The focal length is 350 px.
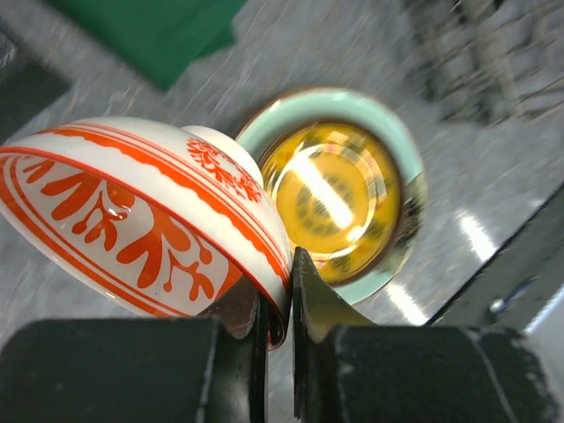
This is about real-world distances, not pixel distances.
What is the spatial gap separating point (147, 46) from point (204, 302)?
201 mm

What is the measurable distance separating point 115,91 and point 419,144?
29.0 cm

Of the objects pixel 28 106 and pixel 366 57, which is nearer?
pixel 28 106

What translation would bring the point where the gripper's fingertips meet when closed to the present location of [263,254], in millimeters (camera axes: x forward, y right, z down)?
(-52, -5, -7)

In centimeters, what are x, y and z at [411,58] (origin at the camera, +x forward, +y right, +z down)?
(34.5, 12.6, -15.5)

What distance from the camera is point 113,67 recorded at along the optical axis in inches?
10.50

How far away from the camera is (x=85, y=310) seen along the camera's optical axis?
28.5 centimetres

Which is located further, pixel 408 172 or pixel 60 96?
pixel 408 172

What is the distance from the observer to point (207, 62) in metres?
0.287

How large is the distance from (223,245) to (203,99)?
0.235 metres

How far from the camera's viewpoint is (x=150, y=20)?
0.826ft

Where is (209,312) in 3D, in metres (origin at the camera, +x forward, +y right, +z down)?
(0.082, -0.019, 0.024)

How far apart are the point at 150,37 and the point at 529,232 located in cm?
46.7

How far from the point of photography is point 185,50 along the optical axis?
0.875ft

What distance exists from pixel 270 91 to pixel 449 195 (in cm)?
22.8

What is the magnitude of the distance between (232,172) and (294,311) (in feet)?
0.153

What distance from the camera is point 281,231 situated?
116 millimetres

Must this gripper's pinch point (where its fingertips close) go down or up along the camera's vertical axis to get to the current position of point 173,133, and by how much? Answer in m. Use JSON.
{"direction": "up", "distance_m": 0.042}

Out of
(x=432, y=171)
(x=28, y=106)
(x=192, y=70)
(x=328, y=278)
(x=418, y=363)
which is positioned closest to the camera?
(x=418, y=363)

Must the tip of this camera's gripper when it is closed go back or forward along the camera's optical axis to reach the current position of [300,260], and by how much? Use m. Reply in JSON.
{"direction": "back", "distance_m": 0.023}

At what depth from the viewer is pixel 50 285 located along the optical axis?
0.274 metres

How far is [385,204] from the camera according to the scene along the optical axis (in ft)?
1.067

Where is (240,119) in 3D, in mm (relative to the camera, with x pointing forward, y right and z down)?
(302, -41, -82)

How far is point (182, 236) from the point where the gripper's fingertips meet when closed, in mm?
51

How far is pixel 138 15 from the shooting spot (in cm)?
24.8

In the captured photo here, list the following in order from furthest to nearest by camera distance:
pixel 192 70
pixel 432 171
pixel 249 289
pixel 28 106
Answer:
pixel 432 171 > pixel 192 70 > pixel 28 106 > pixel 249 289

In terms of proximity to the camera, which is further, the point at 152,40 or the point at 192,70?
the point at 192,70
